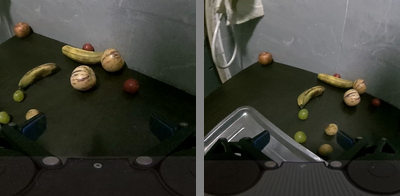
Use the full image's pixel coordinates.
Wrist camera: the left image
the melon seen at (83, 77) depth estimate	12 inches.
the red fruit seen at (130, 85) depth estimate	12 inches.
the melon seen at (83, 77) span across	2 inches.
